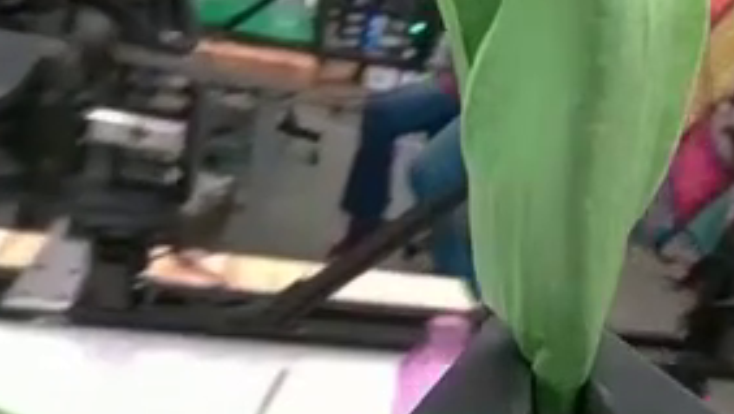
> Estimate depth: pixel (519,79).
8.7 cm
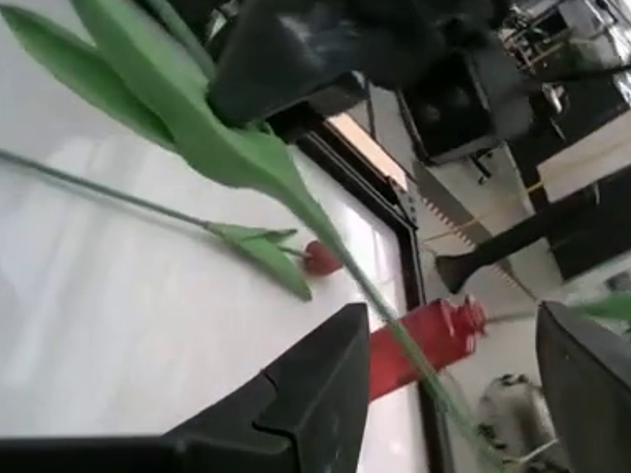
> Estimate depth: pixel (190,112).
16.4 cm
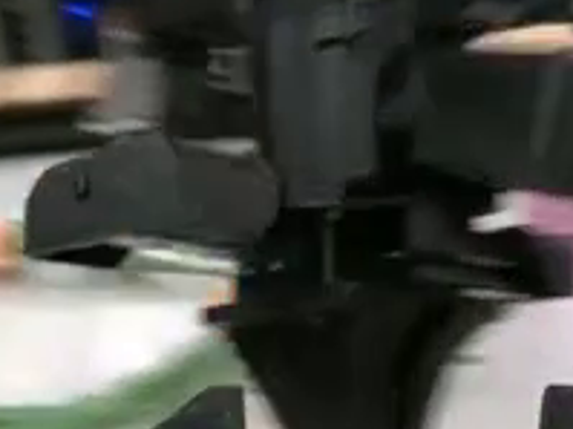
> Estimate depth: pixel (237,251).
23.5 cm
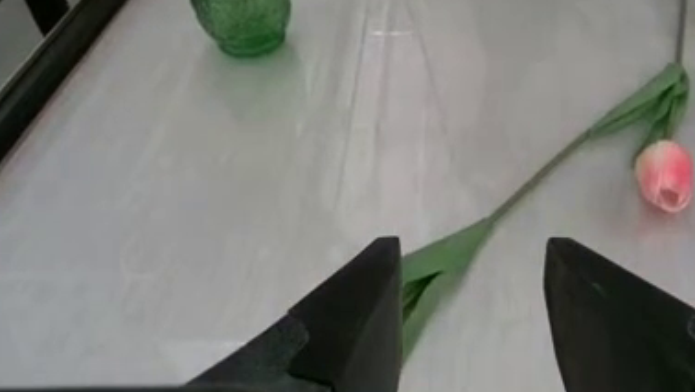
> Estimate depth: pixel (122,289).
34.5 cm
